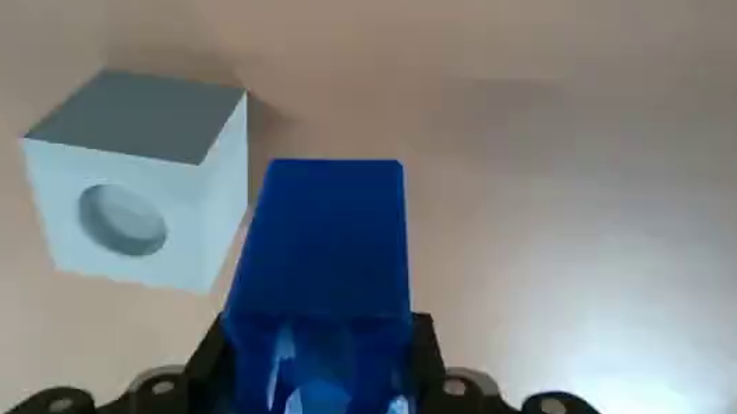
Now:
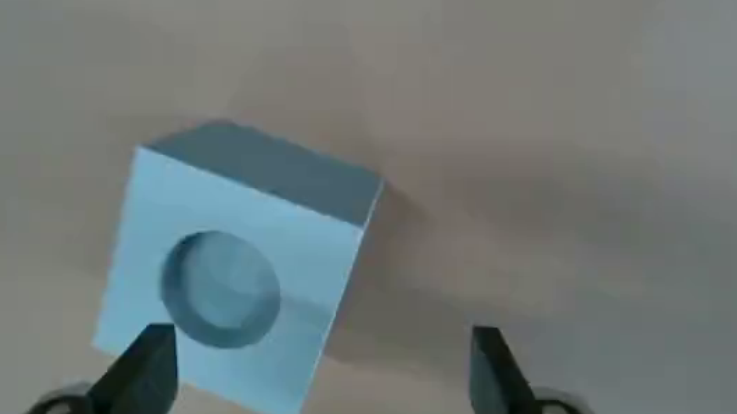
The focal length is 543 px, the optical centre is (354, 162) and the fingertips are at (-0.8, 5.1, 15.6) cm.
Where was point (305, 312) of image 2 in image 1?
[184, 227]
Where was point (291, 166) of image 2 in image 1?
[154, 111]
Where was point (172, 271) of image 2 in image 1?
[87, 211]
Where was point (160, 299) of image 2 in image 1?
[85, 234]
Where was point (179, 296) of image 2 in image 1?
[101, 225]
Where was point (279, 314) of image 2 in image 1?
[167, 230]
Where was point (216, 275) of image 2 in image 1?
[123, 204]
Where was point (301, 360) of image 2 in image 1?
[196, 256]
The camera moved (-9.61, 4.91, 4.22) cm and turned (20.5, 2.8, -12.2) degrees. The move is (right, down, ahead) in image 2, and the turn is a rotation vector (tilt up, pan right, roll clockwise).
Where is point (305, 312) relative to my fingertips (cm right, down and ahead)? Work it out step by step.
In image 1: (184, 227)
Lens distortion: small
Corrected for the turn = (184, 227) rotated by (-20.5, -2.8, 12.2) degrees = (101, 396)
Shift in x = 101 - 305 = -204 px
Pixels from centre = 101 - 354 = -253 px
Depth = (focal length × move right - pixels from centre × move ahead) / shift = (543 × (-9.61) - (-253) × 4.22) / (-204) = (-5218.23 - (-1067.66)) / (-204) = -4150.57 / (-204) = 20.3 cm
Right of the camera = (x - centre x) × depth / focal length = (305 - 354) × 20.3 / 543 = -1.8 cm
Down from the camera = (y - centre y) × depth / focal length = (312 - 162) × 20.3 / 543 = 5.6 cm
Offset = (right, down, depth) - fingertips = (-1.8, 5.6, 20.3) - (-0.8, 5.1, 15.6) = (-1.0, 0.5, 4.7) cm
Between the fingers? no
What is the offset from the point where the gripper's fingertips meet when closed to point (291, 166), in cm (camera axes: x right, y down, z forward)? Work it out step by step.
In image 1: (154, 111)
Lens distortion: small
Corrected for the turn = (154, 111) rotated by (-20.5, -2.8, 12.2) degrees = (114, 262)
Shift in x = 114 - 291 = -177 px
Pixels from centre = 114 - 354 = -240 px
Depth = (focal length × move right - pixels from centre × move ahead) / shift = (543 × (-9.61) - (-240) × 4.22) / (-177) = (-5218.23 - (-1012.8)) / (-177) = -4205.43 / (-177) = 23.8 cm
Right of the camera = (x - centre x) × depth / focal length = (291 - 354) × 23.8 / 543 = -2.8 cm
Down from the camera = (y - centre y) × depth / focal length = (166 - 162) × 23.8 / 543 = 0.2 cm
Offset = (right, down, depth) - fingertips = (-2.8, 0.2, 23.8) - (-0.8, 5.1, 15.6) = (-2.0, -4.9, 8.2) cm
Between the fingers? no
